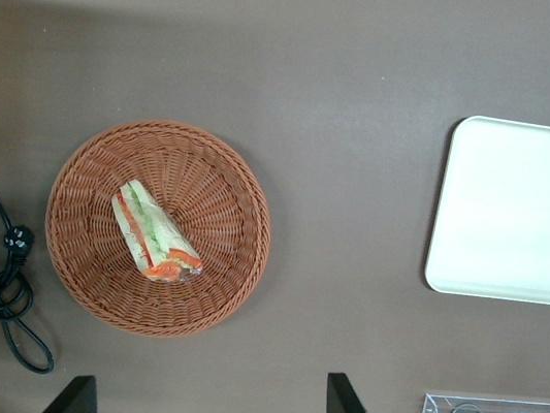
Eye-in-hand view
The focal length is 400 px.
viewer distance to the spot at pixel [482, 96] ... 23.1 inches
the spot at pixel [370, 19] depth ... 22.2 inches
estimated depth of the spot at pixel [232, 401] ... 23.9 inches
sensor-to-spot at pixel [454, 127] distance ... 23.2 inches
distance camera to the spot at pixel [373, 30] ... 22.3 inches
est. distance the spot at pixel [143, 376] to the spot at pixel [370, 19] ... 24.3 inches
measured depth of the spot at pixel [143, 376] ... 23.4 inches
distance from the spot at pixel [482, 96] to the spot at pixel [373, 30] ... 7.3 inches
